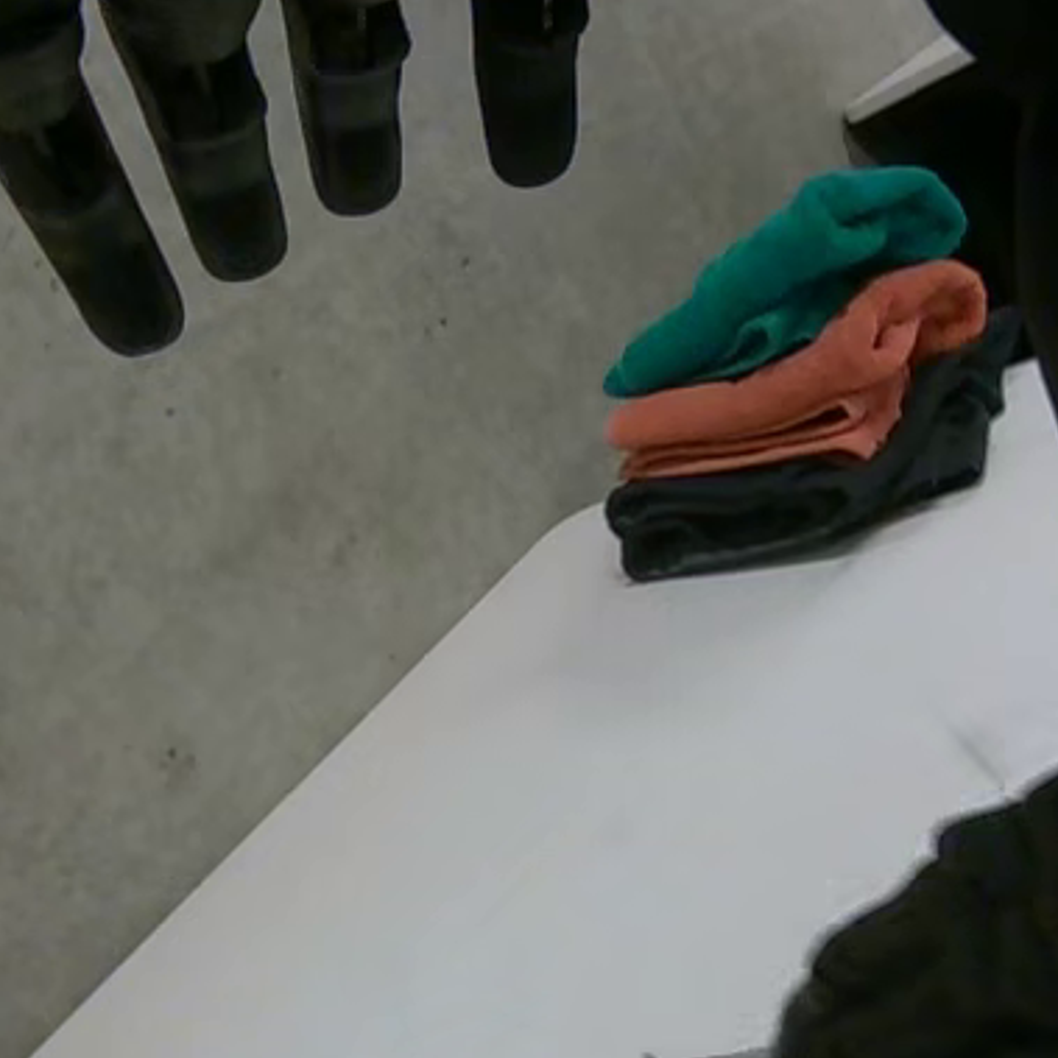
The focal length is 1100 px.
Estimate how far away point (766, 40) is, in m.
1.529
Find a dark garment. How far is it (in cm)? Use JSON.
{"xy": [746, 517], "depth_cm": 65.9}
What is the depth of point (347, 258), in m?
0.904
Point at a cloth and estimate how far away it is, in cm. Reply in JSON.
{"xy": [760, 302], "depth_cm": 65.7}
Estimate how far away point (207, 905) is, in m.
0.672
